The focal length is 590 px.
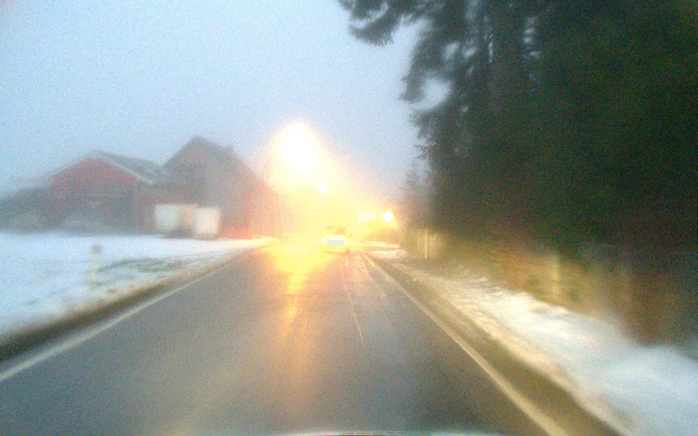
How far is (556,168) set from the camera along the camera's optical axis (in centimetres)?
928

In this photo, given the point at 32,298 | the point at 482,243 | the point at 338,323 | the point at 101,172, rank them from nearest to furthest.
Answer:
the point at 338,323 → the point at 32,298 → the point at 482,243 → the point at 101,172

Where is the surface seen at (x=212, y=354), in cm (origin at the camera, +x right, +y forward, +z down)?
(-161, 667, 152)

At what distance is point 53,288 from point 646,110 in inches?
417

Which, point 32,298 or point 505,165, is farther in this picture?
point 505,165

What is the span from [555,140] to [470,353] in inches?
149

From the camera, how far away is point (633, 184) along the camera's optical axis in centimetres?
742

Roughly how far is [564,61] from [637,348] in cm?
405

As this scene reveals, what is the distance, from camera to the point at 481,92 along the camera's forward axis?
1792 centimetres

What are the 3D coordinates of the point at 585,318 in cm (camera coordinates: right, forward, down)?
(313, 795, 134)

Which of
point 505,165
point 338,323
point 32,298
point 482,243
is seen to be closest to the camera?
point 338,323

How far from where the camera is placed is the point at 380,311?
31.7 m

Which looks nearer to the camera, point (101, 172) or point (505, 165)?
point (505, 165)

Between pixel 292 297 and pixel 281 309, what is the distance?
134 cm

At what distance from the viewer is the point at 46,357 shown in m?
6.32

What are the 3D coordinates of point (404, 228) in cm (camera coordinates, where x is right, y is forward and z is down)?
(270, 3195, 72)

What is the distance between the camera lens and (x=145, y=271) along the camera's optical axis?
15237 mm

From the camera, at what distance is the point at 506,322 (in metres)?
8.30

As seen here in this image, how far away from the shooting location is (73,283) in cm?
1206

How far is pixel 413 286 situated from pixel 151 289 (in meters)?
5.76

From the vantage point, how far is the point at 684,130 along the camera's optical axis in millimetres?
6589

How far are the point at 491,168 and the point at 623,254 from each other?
22.3 ft

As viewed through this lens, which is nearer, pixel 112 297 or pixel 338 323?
pixel 338 323
